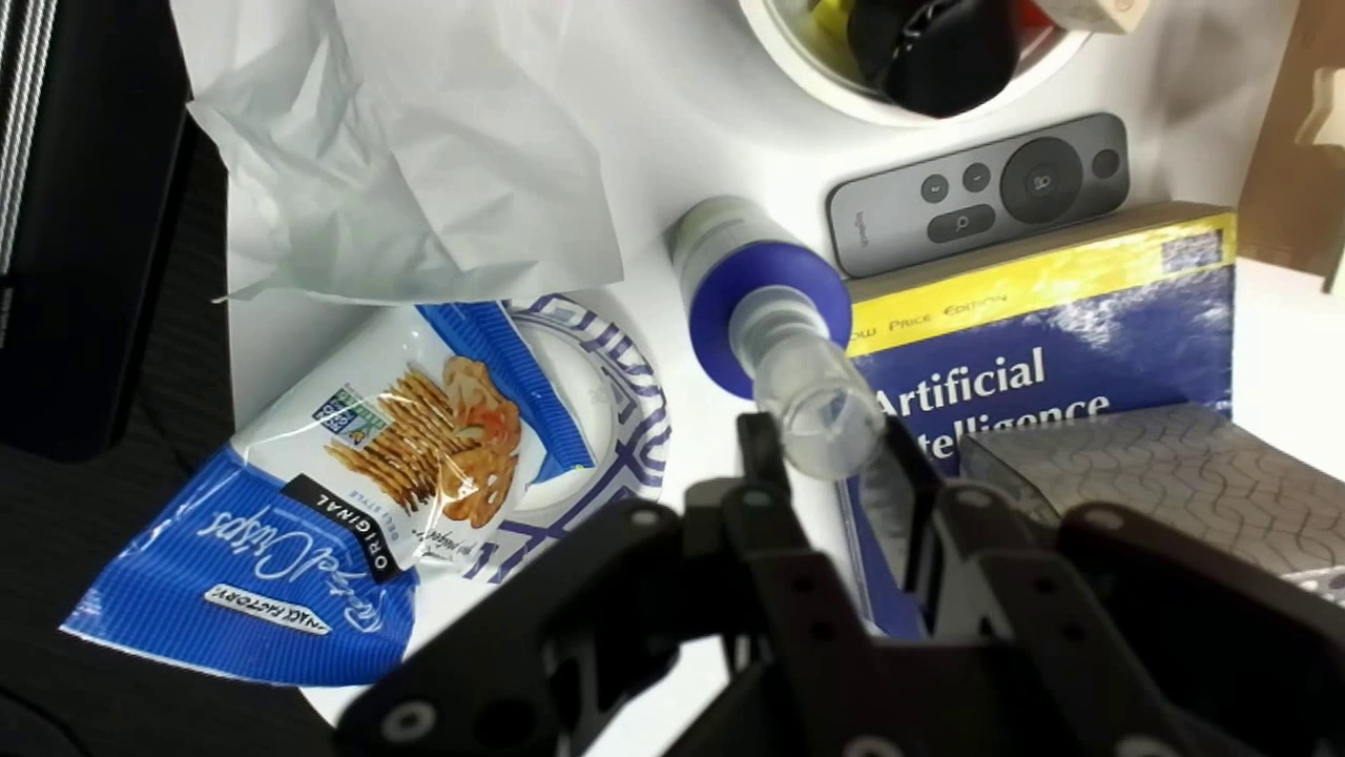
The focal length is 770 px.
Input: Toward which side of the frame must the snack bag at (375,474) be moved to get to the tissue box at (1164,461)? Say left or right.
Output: right
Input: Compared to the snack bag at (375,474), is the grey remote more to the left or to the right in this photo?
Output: right
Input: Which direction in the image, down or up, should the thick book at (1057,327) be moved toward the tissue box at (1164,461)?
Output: down
